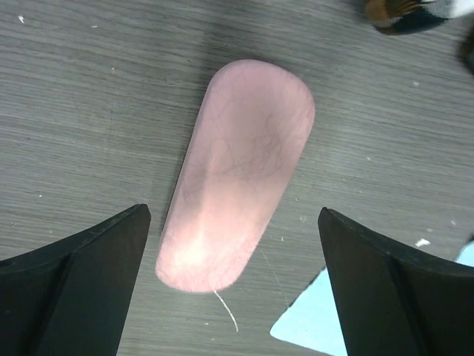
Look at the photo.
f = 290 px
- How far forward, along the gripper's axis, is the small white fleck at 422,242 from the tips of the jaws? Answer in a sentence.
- The remaining forward travel before the fingers are even with the small white fleck at 422,242 is 2.7 cm.
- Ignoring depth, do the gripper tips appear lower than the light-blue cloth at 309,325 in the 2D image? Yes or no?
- No.
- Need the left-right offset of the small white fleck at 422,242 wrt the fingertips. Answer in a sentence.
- To line the gripper up with the small white fleck at 422,242, it needs to move 15.3 cm right.
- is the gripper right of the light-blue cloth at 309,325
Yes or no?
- no
